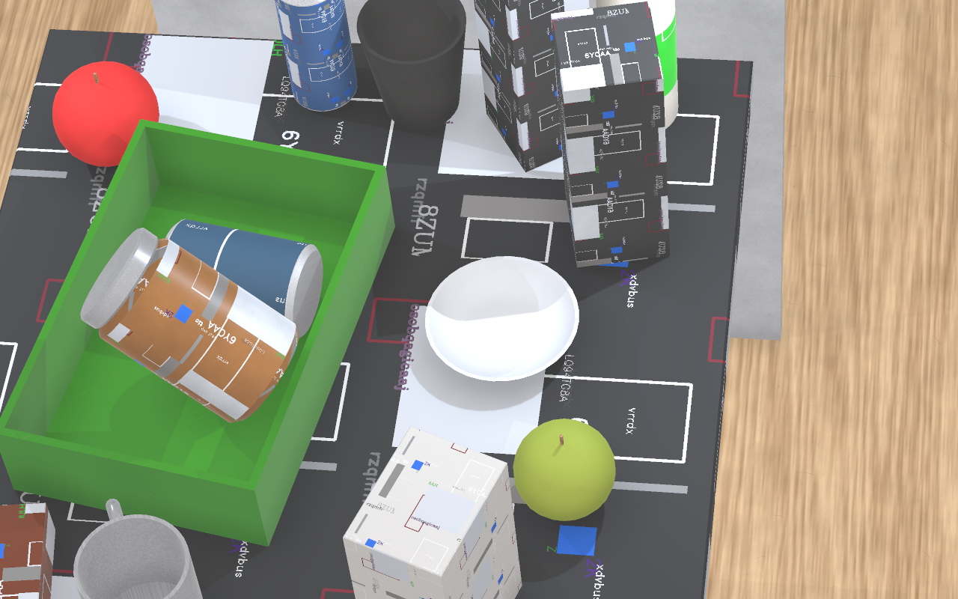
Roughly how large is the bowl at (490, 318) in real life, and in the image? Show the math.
Actual span ≈ 11.5 cm
Endpoints: (425, 318), (578, 318)
Span in pixels = 578 − 425 = 153 px
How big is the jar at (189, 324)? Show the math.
Actual span ≈ 14.9 cm
Endpoints: (104, 268), (276, 383)
Span in pixels = √((276 − 104)² + (383 − 268)²) = 207 px
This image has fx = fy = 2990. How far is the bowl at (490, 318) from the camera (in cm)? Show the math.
Depth = focal length × actual span ÷ span in pixels = 2990 × 11.5 ÷ 153 = 224.7 cm
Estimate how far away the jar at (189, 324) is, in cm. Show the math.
Depth = focal length × actual span ÷ span in pixels = 2990 × 14.9 ÷ 207 = 215.2 cm
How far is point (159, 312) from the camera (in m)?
2.08
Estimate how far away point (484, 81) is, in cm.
234.2
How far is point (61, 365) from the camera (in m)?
2.23
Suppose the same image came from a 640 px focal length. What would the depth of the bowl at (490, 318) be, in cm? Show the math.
Depth = focal length × actual span ÷ span in pixels = 640 × 11.5 ÷ 153 = 48.1 cm
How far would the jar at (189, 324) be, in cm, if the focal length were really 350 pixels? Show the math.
Depth = focal length × actual span ÷ span in pixels = 350 × 14.9 ÷ 207 = 25.2 cm
